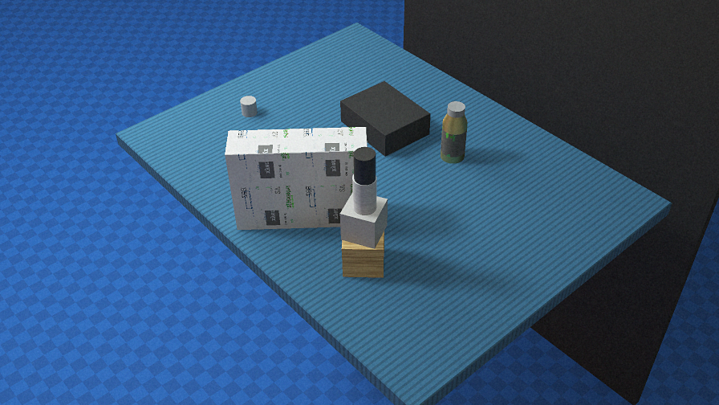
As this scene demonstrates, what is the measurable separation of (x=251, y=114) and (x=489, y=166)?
46.5cm

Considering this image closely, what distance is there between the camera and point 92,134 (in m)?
2.75

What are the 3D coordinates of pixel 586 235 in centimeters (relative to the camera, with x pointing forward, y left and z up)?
(129.1, -36.8, -5.3)

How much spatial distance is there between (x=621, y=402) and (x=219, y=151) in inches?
45.83

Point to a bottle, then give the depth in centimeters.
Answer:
(454, 133), 138.2 centimeters

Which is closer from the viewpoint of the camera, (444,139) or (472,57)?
(444,139)

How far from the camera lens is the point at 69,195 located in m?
2.52

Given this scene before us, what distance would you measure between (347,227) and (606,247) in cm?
42.2

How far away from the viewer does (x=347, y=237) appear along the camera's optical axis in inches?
46.99

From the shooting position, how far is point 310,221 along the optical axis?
1301 mm

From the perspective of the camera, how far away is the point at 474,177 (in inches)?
55.10

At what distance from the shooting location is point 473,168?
1417mm

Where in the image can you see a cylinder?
(364, 165)

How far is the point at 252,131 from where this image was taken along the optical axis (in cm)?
124.3

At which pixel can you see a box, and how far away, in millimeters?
[291, 176], 1235 millimeters

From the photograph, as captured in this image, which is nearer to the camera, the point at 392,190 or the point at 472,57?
the point at 392,190

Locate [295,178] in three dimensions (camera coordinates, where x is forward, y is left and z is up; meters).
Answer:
(1.238, 0.099, 0.037)

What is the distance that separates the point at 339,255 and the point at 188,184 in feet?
1.04

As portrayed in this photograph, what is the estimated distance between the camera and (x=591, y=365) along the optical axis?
1.98 meters

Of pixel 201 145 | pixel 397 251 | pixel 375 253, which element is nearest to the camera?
pixel 375 253
